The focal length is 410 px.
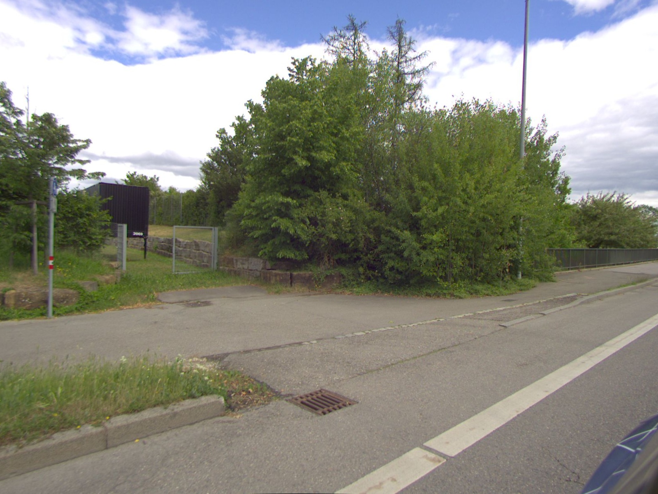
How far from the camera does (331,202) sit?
46.5 feet

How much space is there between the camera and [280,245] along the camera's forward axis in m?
14.1

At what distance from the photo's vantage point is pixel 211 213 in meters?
33.1

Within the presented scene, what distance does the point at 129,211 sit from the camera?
21.4 metres

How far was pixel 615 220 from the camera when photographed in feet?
128

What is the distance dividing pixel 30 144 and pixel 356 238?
9.89 meters

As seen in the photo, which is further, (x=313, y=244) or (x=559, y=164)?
(x=559, y=164)

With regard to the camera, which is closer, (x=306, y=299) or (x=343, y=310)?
(x=343, y=310)

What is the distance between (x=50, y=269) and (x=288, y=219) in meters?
6.94

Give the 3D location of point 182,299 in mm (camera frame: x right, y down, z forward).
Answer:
(-4079, 1419, 11158)

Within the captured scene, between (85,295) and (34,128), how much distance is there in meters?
3.97

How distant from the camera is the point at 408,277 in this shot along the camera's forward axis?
14.4 m

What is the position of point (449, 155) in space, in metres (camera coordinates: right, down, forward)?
(3.81, -2.79, 13.19)

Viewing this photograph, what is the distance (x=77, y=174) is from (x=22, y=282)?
300 centimetres

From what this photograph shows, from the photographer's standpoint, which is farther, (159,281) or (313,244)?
(313,244)

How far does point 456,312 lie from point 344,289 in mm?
5011

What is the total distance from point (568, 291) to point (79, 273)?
45.6 ft

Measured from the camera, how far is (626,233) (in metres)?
39.1

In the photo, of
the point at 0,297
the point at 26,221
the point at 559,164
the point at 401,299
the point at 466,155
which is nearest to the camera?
the point at 0,297

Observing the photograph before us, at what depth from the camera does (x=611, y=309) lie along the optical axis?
9.95 m

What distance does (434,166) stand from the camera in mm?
12901

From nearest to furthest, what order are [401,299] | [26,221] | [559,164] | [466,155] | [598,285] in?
[26,221] < [401,299] < [466,155] < [598,285] < [559,164]

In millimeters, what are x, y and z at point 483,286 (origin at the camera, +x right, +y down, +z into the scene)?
(4801, 1176, 13103)
